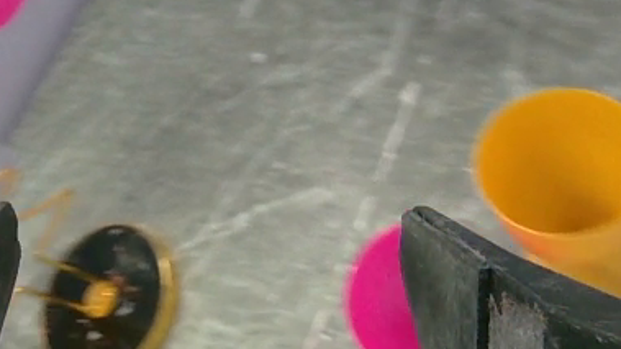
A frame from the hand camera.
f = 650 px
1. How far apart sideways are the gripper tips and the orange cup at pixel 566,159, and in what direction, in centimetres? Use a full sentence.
Measured left/right from the fingertips, the orange cup at pixel 566,159 sits 19.9 centimetres to the right.
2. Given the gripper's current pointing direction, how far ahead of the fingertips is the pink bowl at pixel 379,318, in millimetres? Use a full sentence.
Measured along the approach axis, the fingertips are short of the pink bowl at pixel 379,318 by 70 millimetres.
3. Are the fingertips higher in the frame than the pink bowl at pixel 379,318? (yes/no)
Yes.
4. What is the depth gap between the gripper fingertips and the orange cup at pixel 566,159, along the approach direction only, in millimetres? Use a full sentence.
The fingertips would draw even with the orange cup at pixel 566,159 after a forward move of 150 millimetres.
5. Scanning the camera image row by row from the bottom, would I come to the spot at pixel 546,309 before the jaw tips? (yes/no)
Yes.
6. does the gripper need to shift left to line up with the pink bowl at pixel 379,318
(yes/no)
No.
